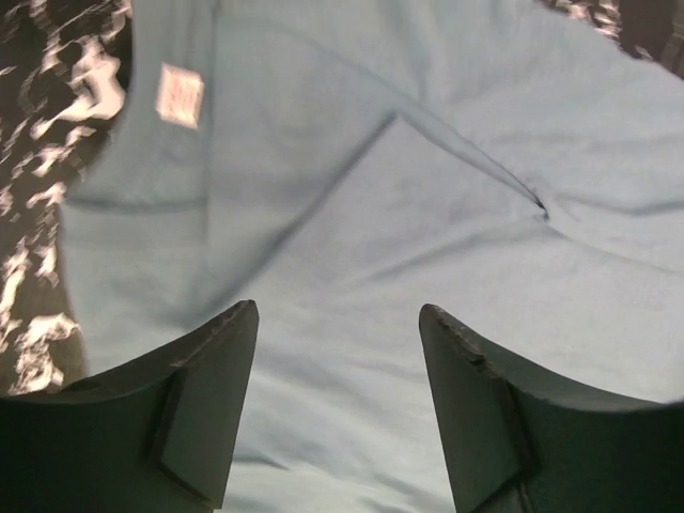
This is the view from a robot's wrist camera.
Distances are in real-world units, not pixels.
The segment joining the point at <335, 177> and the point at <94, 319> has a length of 16.7 cm.
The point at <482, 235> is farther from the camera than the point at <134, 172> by 4.6 cm.
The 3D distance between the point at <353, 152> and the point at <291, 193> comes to 4.5 cm.
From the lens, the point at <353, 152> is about 25.3 cm away.
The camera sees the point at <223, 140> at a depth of 23.9 cm.
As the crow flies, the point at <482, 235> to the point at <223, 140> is 17.5 cm.
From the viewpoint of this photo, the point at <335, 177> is 25.4 cm away.
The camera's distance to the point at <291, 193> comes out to 25.2 cm.
